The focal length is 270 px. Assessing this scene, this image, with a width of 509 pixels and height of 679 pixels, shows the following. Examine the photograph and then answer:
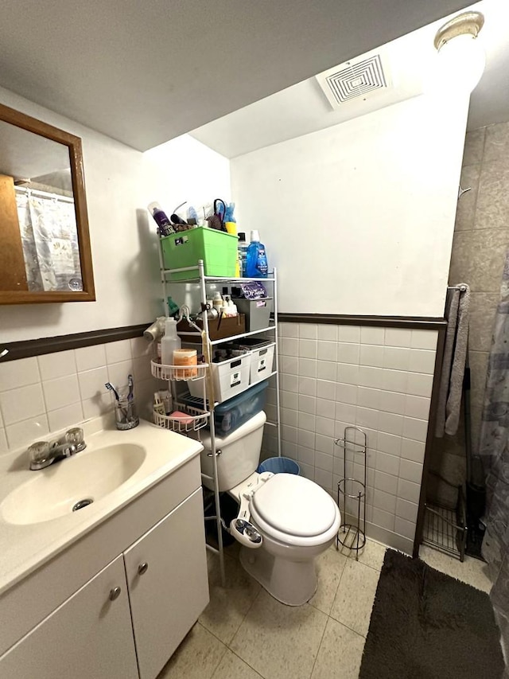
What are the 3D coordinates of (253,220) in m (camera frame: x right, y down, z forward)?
(-0.01, -0.71, 1.62)

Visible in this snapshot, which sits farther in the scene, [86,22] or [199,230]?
[199,230]

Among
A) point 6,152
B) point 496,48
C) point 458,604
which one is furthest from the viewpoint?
point 458,604

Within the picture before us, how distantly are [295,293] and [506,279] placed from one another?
3.24 ft

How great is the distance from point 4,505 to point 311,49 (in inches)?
57.1

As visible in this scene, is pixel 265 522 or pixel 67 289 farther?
pixel 265 522

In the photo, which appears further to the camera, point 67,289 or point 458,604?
point 458,604

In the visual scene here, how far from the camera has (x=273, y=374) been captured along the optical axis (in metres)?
1.57

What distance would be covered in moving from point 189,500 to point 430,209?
150 cm

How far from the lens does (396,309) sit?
4.19 feet

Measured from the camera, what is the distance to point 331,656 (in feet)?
3.33

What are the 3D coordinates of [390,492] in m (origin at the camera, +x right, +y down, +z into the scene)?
(0.70, 0.79, 1.39)

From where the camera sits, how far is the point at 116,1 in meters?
0.55

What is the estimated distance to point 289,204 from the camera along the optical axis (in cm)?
148

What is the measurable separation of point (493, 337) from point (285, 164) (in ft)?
4.55

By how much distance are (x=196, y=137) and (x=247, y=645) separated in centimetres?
228

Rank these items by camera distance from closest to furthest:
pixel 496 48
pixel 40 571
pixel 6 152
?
pixel 40 571 < pixel 6 152 < pixel 496 48

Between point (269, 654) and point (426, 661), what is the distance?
58cm

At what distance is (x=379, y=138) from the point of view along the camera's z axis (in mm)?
1219

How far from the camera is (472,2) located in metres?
0.57

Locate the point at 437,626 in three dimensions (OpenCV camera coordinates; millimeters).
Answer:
(734, 1155, 1085)

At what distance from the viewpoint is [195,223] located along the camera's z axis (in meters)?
1.14

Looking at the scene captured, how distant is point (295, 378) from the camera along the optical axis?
5.26 ft
